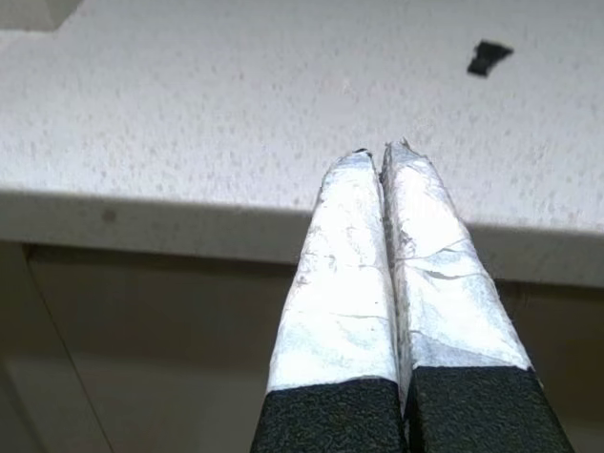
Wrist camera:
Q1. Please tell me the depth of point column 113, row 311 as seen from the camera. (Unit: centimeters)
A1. It's about 41.3 centimeters away.

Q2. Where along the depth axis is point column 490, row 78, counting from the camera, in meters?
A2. I'd estimate 0.401 meters.

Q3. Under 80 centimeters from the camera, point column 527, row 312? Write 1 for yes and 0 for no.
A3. 1

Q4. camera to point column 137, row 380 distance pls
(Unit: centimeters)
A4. About 46.8 centimeters from the camera.

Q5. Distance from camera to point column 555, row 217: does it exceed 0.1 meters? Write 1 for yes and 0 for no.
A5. 1

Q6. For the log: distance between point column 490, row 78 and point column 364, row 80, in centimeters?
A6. Around 8.4 centimeters.

